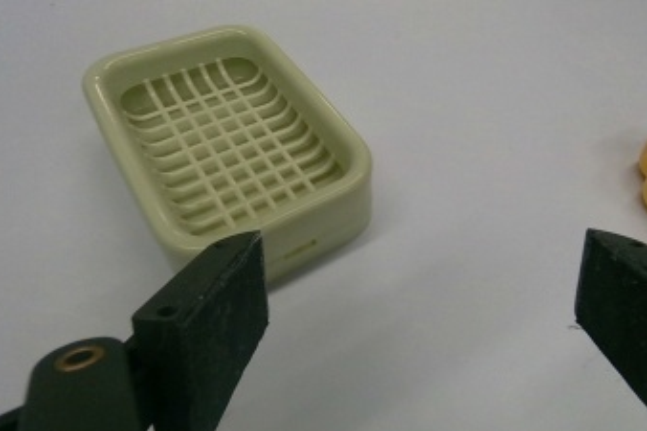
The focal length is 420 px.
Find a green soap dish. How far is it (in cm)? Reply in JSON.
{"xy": [242, 158], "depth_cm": 17.7}
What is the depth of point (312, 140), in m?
0.187
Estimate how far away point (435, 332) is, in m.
0.159
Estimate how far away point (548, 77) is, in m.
0.261
